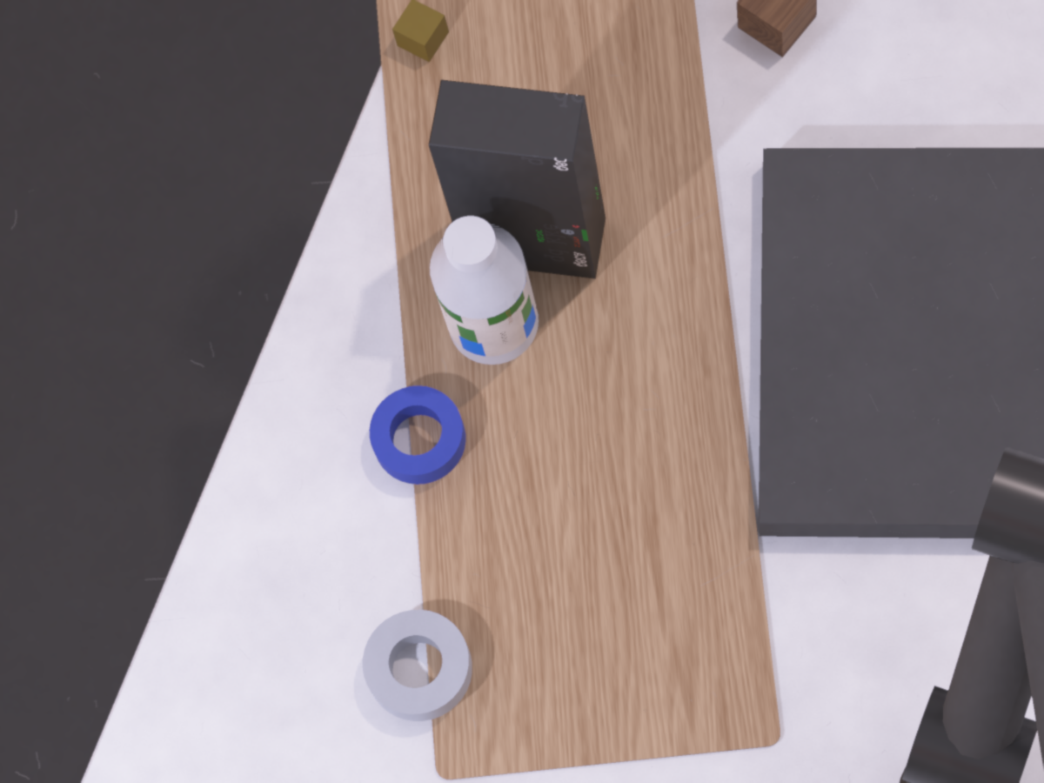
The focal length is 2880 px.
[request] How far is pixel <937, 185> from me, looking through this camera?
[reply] 176 cm.
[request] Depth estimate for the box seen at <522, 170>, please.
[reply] 164 cm.
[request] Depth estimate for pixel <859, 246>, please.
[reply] 175 cm.
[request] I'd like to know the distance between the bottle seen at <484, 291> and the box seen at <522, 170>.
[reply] 8 cm.
